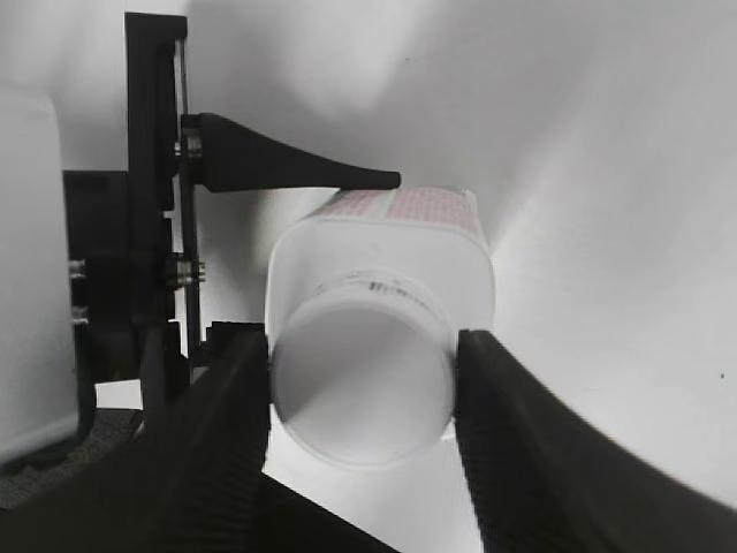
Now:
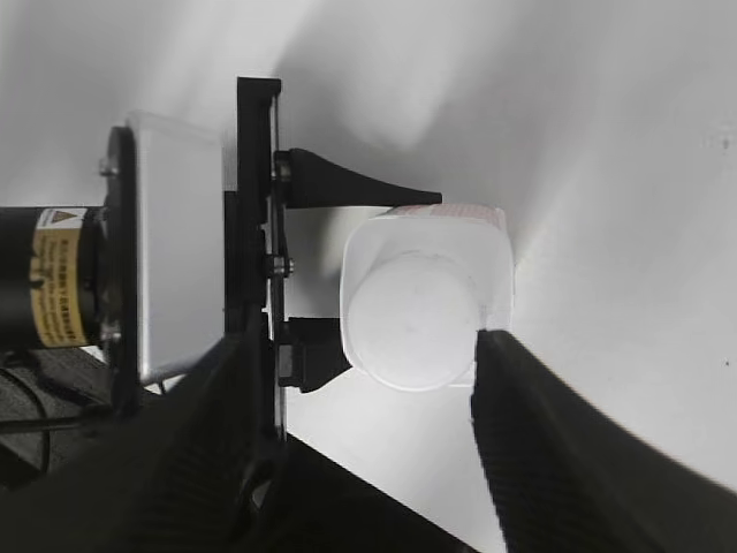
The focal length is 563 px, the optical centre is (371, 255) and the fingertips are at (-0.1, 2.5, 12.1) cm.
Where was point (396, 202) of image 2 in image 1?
[342, 184]
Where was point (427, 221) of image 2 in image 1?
[380, 228]
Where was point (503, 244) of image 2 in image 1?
[479, 259]
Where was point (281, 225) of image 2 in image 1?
[189, 216]
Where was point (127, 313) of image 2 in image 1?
out of view
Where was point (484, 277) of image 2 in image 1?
[455, 303]
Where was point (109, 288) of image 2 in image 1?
out of view
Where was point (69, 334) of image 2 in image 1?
out of view
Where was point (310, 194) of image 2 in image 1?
[226, 176]
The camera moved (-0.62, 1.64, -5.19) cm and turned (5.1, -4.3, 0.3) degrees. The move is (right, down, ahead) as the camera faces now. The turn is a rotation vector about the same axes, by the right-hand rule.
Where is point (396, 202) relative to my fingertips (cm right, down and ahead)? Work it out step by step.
Match in image 1: (342, 184)
Lens distortion: small
With the camera's turn undone = (342, 184) rotated by (-5.1, 4.3, -0.3) degrees = (384, 235)
Disparity in y = 235 - 202 = 33 px
Pixels from centre = 235 - 255 = -20 px
Depth = (focal length × move down - pixels from centre × move ahead) / disparity = (563 × 1.64 - (-20) × (-5.19)) / 33 = (923.32 - 103.8) / 33 = 819.52 / 33 = 24.8 cm
Right of the camera = (x - centre x) × depth / focal length = (396 - 371) × 24.8 / 563 = 1.1 cm
Down from the camera = (y - centre y) × depth / focal length = (202 - 255) × 24.8 / 563 = -2.3 cm
Offset = (right, down, depth) - fingertips = (1.1, -2.3, 24.8) - (-0.1, 2.5, 12.1) = (1.2, -4.8, 12.7) cm
If I closed now, would that point be between the fingertips? no
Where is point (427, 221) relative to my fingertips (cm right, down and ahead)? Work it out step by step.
Match in image 1: (380, 228)
Lens distortion: small
With the camera's turn undone = (380, 228) rotated by (-5.1, 4.3, -0.3) degrees = (422, 278)
Disparity in y = 278 - 221 = 57 px
Pixels from centre = 278 - 255 = 23 px
Depth = (focal length × move down - pixels from centre × move ahead) / disparity = (563 × 1.64 - 23 × (-5.19)) / 57 = (923.32 - (-119.37)) / 57 = 1042.69 / 57 = 18.3 cm
Right of the camera = (x - centre x) × depth / focal length = (427 - 371) × 18.3 / 563 = 1.8 cm
Down from the camera = (y - centre y) × depth / focal length = (221 - 255) × 18.3 / 563 = -1.1 cm
Offset = (right, down, depth) - fingertips = (1.8, -1.1, 18.3) - (-0.1, 2.5, 12.1) = (1.9, -3.6, 6.2) cm
If I closed now, would that point be between the fingertips? no
